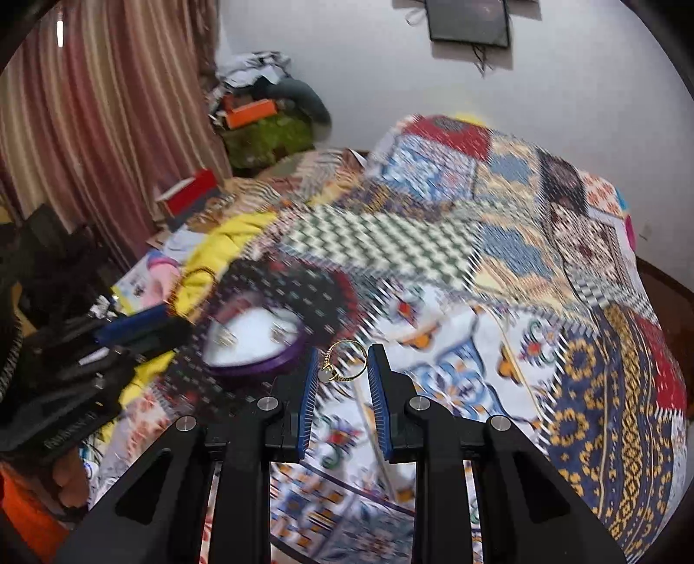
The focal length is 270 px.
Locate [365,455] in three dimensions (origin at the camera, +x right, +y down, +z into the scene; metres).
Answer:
(0.022, 0.132, 0.180)

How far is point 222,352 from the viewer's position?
0.233m

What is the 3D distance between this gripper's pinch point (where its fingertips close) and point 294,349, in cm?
10.9

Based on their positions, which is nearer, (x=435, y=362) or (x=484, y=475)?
(x=484, y=475)

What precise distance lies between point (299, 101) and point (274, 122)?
0.662 ft

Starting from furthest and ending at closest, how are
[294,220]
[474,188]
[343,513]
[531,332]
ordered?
[474,188] > [294,220] > [531,332] > [343,513]

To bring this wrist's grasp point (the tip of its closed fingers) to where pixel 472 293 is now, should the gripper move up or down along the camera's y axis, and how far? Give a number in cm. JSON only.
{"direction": "up", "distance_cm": 3.0}

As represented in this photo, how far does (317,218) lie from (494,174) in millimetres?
464

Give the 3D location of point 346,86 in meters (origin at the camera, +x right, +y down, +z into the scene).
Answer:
(0.049, -1.199, 1.279)

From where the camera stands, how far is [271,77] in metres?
1.157

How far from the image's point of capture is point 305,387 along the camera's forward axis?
9.0 cm

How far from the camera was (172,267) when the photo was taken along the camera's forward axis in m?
0.593

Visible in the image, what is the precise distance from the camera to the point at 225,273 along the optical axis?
380 millimetres

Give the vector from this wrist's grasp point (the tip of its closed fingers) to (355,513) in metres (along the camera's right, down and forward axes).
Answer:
(0.012, 0.129, 0.015)

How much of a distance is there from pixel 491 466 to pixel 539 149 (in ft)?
2.752

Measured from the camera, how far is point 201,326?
0.339m

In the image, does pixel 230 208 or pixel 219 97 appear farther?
pixel 219 97

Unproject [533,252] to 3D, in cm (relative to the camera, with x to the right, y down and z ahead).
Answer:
(28.2, -5.0, 31.1)

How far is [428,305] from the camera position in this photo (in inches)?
9.80

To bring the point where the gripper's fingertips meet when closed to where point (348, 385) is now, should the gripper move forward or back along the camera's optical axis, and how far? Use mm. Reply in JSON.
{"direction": "forward", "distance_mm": 93}

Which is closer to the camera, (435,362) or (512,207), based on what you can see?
(435,362)

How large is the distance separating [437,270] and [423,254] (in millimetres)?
29

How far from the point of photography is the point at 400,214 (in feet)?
1.642

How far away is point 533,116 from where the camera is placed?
85.7 cm

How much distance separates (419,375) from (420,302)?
72mm

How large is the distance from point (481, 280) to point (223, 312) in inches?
11.00

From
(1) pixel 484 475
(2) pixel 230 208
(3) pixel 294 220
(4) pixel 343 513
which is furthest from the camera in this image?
(2) pixel 230 208
